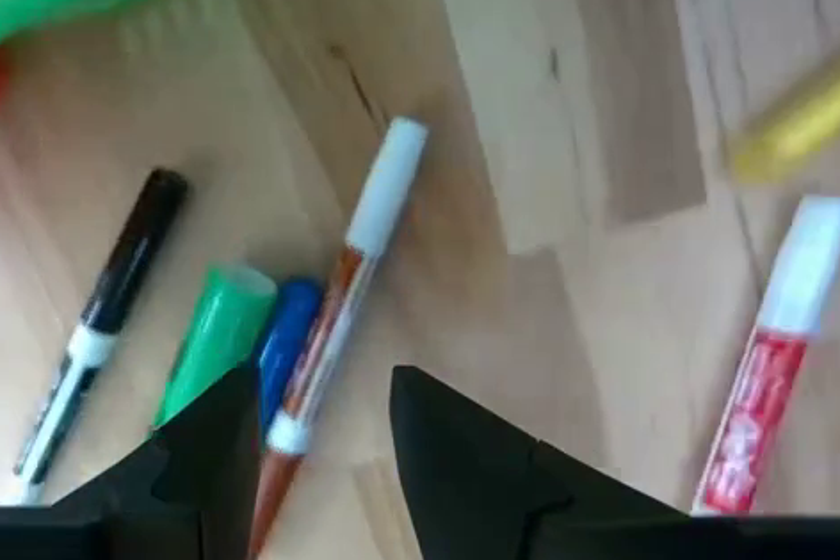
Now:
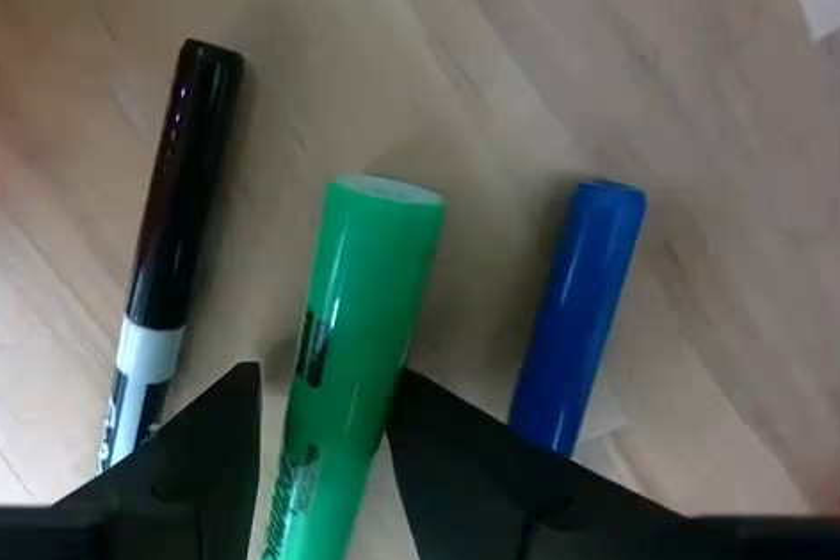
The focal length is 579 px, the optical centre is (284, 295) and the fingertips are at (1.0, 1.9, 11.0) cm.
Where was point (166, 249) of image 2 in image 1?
[116, 285]
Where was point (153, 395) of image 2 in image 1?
[87, 374]
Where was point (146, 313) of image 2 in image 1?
[95, 322]
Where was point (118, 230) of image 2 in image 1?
[88, 258]
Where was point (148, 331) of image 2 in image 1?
[94, 333]
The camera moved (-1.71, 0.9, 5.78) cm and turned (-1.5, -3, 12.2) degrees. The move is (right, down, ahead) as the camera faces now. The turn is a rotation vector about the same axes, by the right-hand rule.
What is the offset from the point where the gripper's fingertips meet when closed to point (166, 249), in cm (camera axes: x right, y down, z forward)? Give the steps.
Match in image 1: (116, 285)
Lens distortion: small
With the camera's turn undone = (116, 285) rotated by (1.5, 3, -12.2) degrees = (148, 302)
Shift in y = 302 - 249 = 53 px
Pixels from centre = 302 - 295 = 7 px
Depth = (focal length * move down - pixels from centre * move ahead) / shift = (579 * 0.9 - 7 * 5.78) / 53 = (521.1 - 40.46) / 53 = 480.64 / 53 = 9.1 cm
Right of the camera = (x - centre x) * depth / focal length = (166 - 284) * 9.1 / 579 = -1.9 cm
Down from the camera = (y - centre y) * depth / focal length = (249 - 295) * 9.1 / 579 = -0.7 cm
Offset = (right, down, depth) - fingertips = (-1.9, -0.7, 9.1) - (1.0, 1.9, 11.0) = (-2.9, -2.6, -1.9) cm
Between the fingers? no
